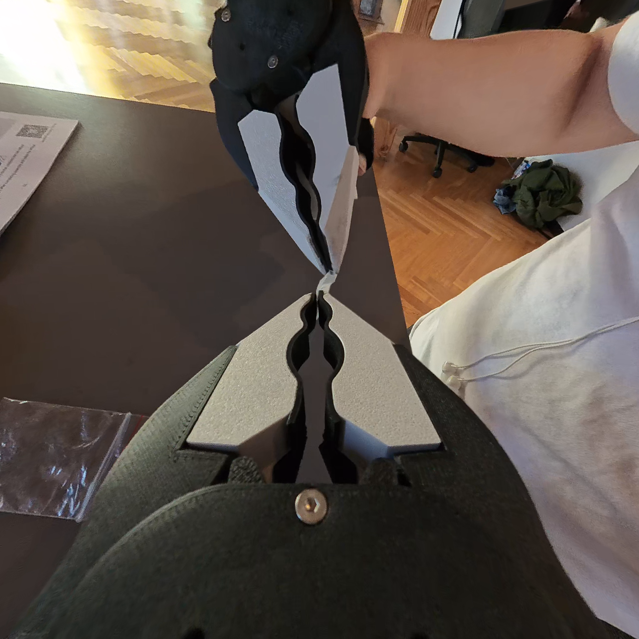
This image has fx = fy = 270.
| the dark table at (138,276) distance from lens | 7.7 in |
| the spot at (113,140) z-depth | 10.4 in |
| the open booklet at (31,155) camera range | 9.4 in |
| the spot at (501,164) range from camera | 101.2 in |
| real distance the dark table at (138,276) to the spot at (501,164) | 132.3 in |
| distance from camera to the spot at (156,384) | 6.4 in |
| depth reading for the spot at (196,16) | 122.9 in |
